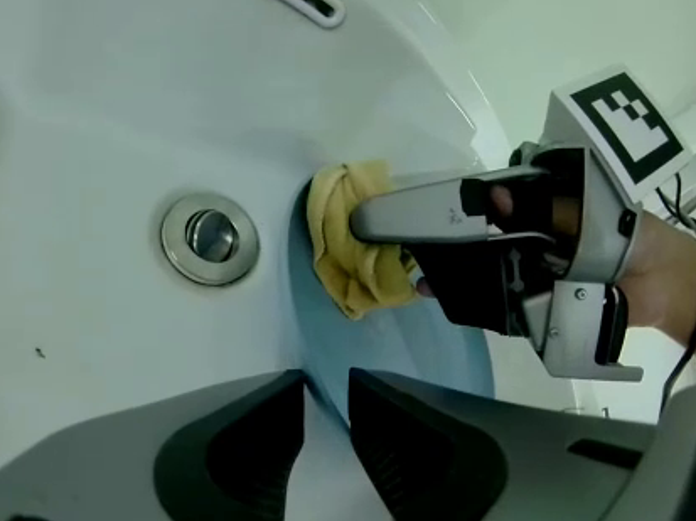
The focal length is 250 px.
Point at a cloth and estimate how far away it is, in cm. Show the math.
Pixel: (348, 257)
Opposite edges: (335, 166), (378, 310)
Apparent span = sqrt((378 - 335)**2 + (310 - 166)**2) = 150 px
Actual span ~ 9.8 cm
Depth = focal length * actual span / apparent span = 250 * 9.8 / 150 = 16.3 cm
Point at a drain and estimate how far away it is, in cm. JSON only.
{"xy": [208, 238], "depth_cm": 14.4}
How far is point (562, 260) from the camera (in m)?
0.099
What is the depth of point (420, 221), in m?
0.124
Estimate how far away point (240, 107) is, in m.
0.147
